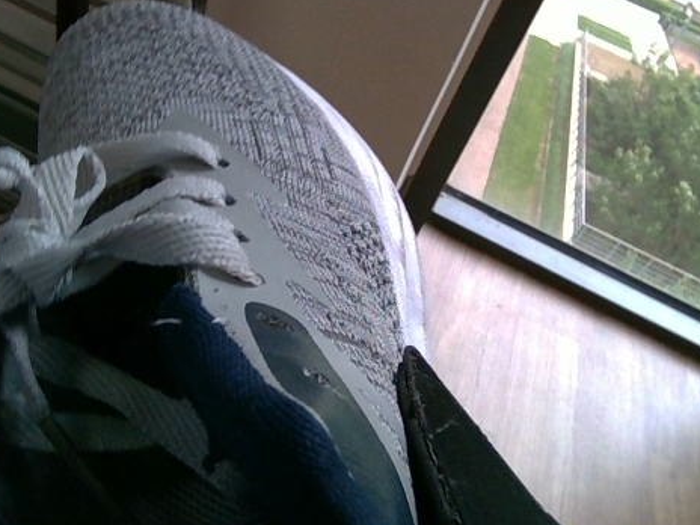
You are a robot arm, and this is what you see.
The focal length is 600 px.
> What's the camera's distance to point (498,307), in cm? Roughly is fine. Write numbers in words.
one hundred one centimetres
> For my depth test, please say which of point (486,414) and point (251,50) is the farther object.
point (486,414)
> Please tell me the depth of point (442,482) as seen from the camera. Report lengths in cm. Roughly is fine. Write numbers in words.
seven centimetres
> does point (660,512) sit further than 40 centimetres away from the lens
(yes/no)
yes
